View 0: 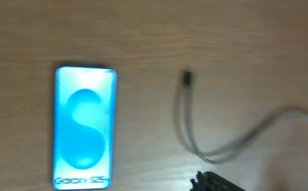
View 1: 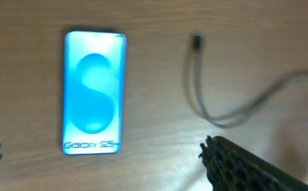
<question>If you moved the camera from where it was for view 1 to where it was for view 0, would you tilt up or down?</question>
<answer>Up.</answer>
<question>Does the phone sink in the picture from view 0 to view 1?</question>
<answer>No.</answer>
